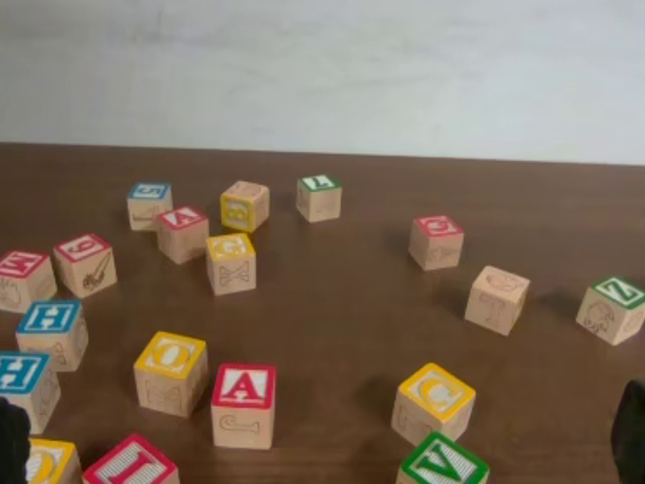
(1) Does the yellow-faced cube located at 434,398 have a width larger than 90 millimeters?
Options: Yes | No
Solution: No
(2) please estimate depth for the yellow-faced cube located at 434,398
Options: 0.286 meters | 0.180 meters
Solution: 0.286 meters
